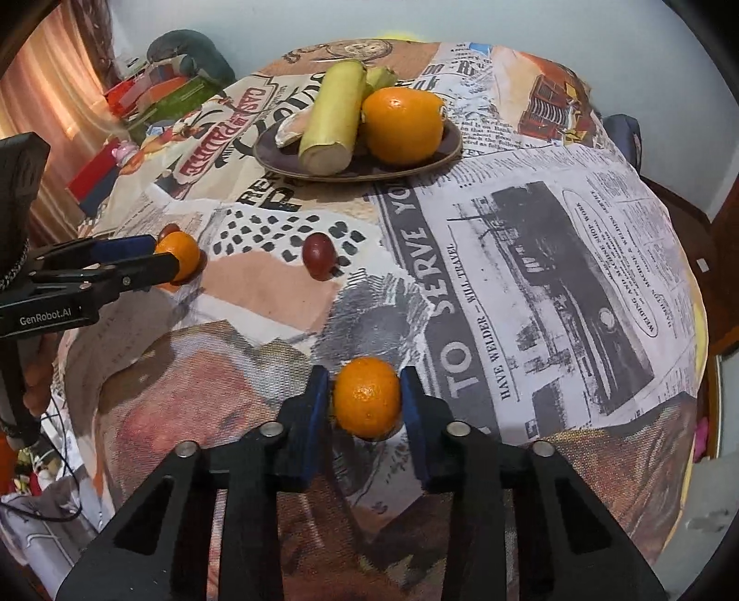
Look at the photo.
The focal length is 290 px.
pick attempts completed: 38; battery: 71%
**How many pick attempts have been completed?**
38 pick attempts have been completed.

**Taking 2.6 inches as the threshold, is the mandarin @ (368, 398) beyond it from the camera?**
yes

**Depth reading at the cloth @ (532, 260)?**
6.1 inches

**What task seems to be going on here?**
Two grippers seem to be picking up small orange fruits from a table, perhaps to move them to the plate.

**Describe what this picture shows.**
Two black grippers hold small orange fruits over a table with a newspaper-print cloth, where there is also a small dark red fruit and a dark plate holding a large orange fruit and a pale green cylindrical piece of produce.

